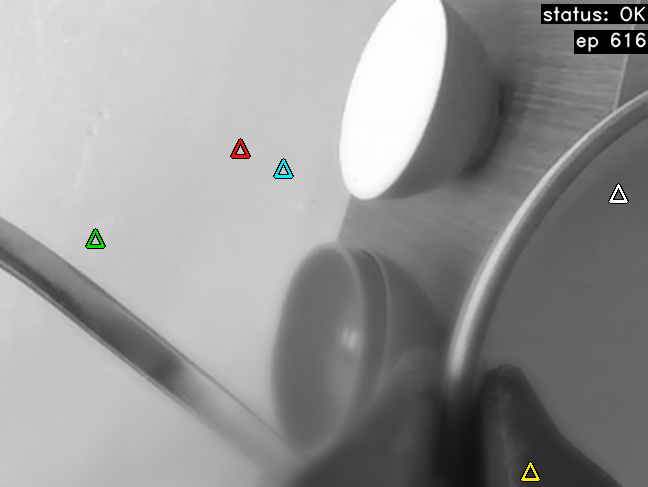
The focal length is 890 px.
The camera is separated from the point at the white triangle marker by 16 cm.
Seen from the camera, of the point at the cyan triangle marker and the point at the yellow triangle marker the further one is the point at the cyan triangle marker.
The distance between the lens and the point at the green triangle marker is 68 cm.
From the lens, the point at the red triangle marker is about 70 cm away.
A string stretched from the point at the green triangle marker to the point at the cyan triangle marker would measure 15 cm.
